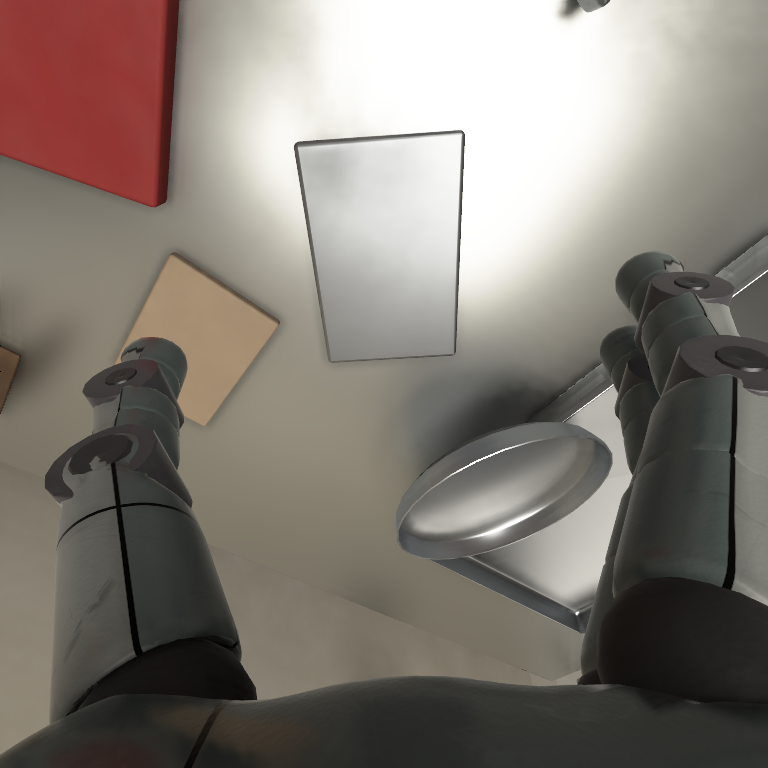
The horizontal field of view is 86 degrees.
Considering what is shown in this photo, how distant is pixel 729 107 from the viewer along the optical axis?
10.96 inches

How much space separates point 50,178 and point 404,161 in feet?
0.851

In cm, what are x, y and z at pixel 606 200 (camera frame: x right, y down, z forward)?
(17.0, -14.0, 31.1)

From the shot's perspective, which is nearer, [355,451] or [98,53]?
[98,53]

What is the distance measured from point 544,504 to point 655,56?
42.6 cm

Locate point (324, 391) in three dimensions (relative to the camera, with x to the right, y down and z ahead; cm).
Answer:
(-6.0, 0.8, 40.9)

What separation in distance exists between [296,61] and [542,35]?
0.157m

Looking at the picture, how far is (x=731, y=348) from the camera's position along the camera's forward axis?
6.9 cm

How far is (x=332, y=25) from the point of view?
25.2cm

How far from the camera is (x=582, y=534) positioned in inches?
21.24

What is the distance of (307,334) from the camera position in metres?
0.373

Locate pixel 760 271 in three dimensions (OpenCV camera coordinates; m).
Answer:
(0.287, -0.086, 0.310)

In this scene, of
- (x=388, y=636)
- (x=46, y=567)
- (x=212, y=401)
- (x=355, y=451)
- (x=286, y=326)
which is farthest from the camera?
(x=388, y=636)

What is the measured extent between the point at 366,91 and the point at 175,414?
26.6 cm

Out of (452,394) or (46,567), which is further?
(46,567)

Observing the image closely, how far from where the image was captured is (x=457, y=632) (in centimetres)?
69.7

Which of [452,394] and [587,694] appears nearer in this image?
[587,694]

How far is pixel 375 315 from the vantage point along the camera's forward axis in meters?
0.354

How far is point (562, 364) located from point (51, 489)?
1.305ft

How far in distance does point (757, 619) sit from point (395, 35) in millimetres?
326

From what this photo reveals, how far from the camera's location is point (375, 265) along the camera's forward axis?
329mm

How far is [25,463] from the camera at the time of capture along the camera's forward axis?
46.1 cm

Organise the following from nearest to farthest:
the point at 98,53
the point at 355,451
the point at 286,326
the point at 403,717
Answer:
1. the point at 403,717
2. the point at 98,53
3. the point at 286,326
4. the point at 355,451
